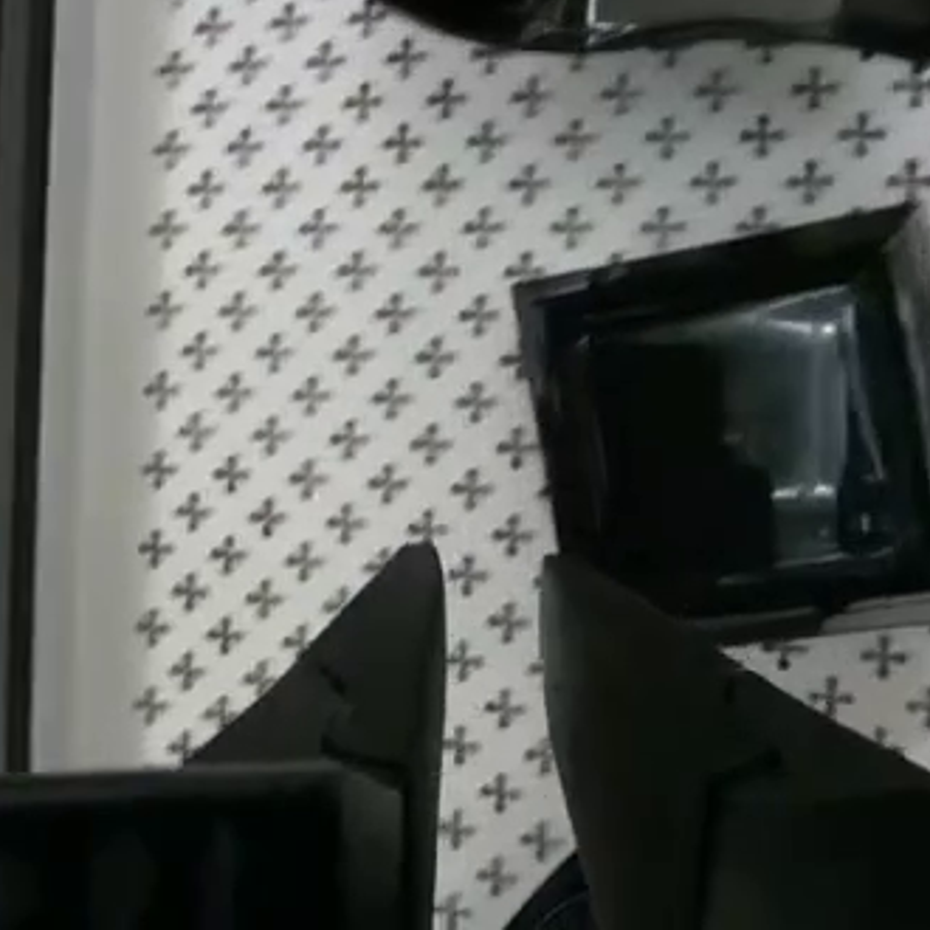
Query: I need to know whether the small square plate at pixel 756,421 is less than 90 mm from the hand's fingertips. Write 1 for yes and 0 for no.
Result: 1
